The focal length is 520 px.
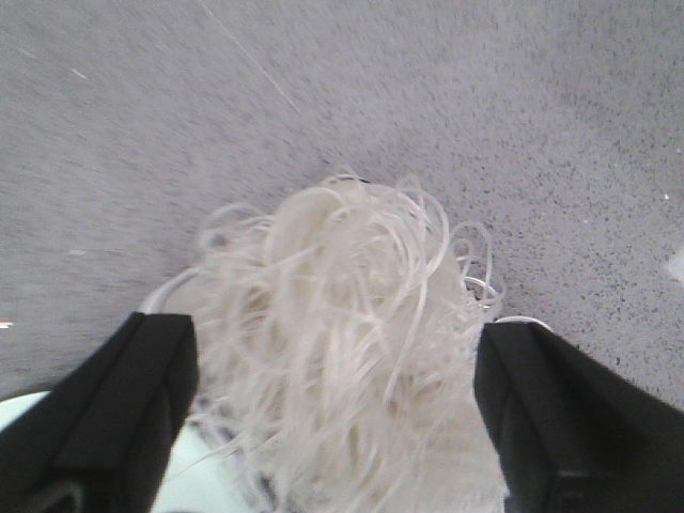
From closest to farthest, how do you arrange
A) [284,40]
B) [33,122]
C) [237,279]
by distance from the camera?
1. [237,279]
2. [33,122]
3. [284,40]

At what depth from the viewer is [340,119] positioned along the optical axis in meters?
0.357

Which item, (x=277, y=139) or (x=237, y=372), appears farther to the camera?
(x=277, y=139)

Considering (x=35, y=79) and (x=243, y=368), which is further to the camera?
(x=35, y=79)

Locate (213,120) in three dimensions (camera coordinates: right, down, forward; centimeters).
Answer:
(-8.6, -7.5, 34.8)

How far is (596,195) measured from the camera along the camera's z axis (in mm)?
349

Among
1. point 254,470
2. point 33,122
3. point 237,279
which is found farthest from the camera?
point 33,122

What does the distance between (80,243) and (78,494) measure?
267 mm

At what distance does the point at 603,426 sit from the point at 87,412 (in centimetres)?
7.6

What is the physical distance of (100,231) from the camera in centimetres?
30.9

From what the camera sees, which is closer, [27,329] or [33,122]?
[27,329]

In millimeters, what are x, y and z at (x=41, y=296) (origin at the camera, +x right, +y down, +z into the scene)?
(-165, 35, 289)

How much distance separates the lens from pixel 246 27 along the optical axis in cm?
38.4

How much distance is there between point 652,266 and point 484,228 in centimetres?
10.7

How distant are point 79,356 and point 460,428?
0.644 ft

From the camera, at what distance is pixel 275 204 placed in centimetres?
32.4

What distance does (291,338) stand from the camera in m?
0.255

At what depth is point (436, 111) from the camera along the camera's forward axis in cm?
36.7

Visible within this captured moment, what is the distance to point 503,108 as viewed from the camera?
0.374 metres

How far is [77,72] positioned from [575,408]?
373 mm

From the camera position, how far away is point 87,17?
0.375 m

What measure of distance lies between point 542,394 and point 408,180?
263mm

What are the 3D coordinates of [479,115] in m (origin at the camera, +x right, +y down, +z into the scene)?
(0.096, -0.082, 0.369)
